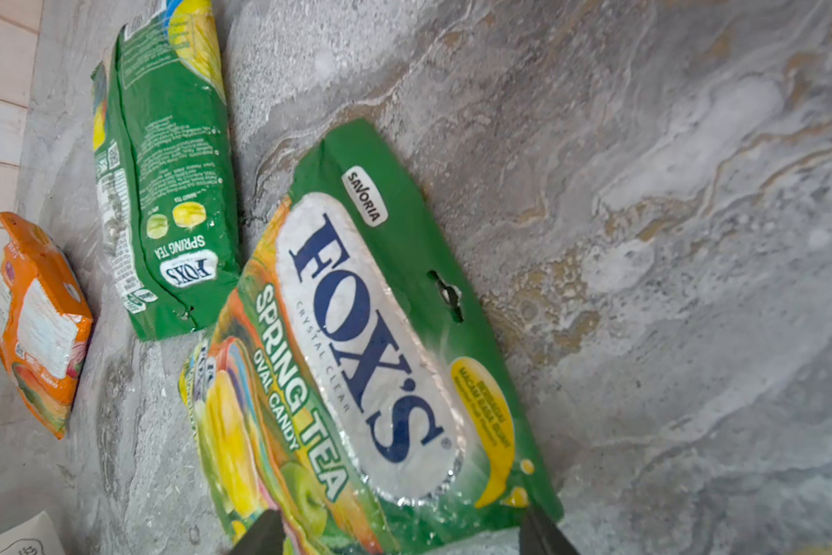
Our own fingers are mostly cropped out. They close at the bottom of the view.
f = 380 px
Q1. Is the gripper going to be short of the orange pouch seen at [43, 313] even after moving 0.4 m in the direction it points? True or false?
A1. False

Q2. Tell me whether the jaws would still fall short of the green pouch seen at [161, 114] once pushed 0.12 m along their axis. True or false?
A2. True

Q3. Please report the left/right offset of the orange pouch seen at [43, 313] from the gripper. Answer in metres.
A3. Lining my fingers up with the orange pouch seen at [43, 313] takes a sideways move of 0.290 m left.

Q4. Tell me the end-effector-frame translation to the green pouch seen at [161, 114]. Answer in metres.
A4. The hand-frame displacement from the fingertips to the green pouch seen at [161, 114] is 0.121 m left, 0.085 m up and 0.146 m forward.

